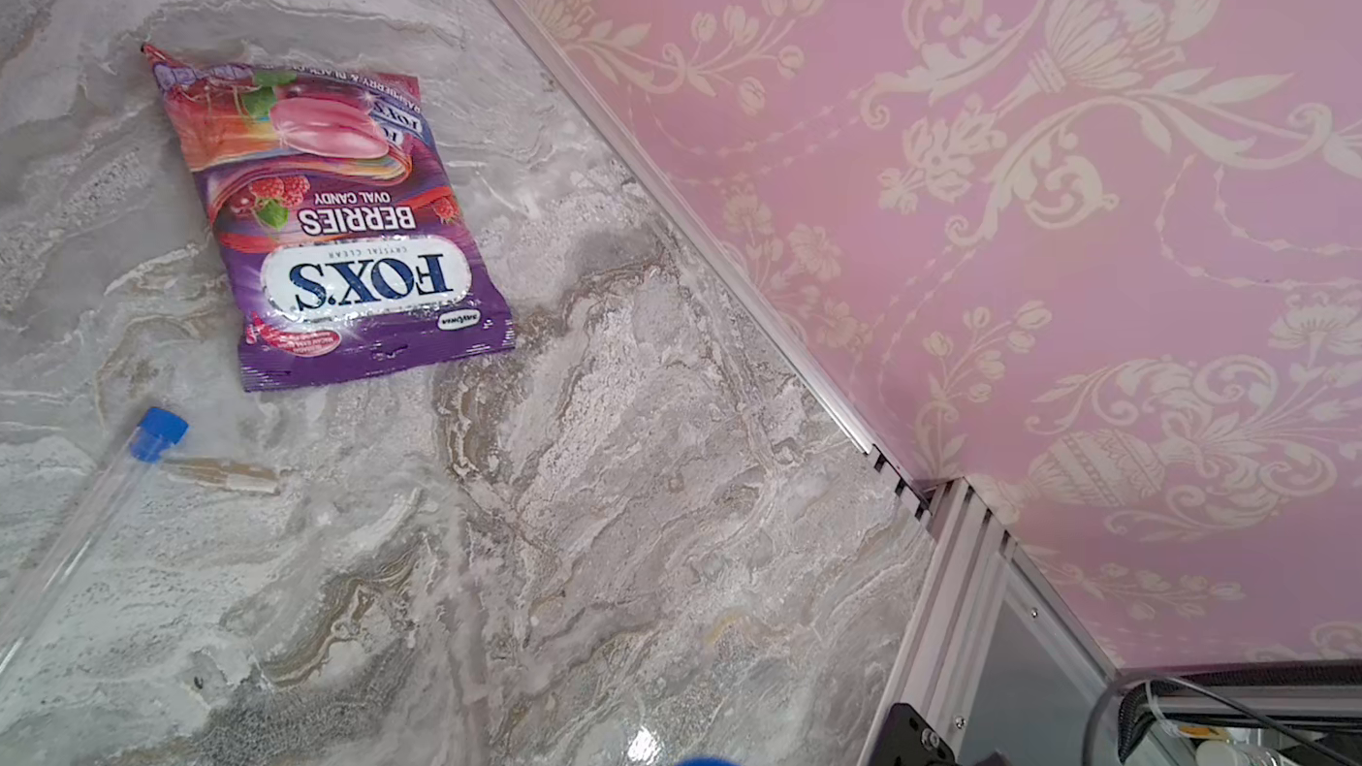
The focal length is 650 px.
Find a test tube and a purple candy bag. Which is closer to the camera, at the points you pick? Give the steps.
Test tube: pixel (32, 590), depth: about 25.6 cm
Purple candy bag: pixel (362, 286), depth: about 32.7 cm
Depths: 25.6 < 32.7
Answer: test tube
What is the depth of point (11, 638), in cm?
25.0
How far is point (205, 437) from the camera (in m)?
0.300
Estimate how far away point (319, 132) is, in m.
0.326
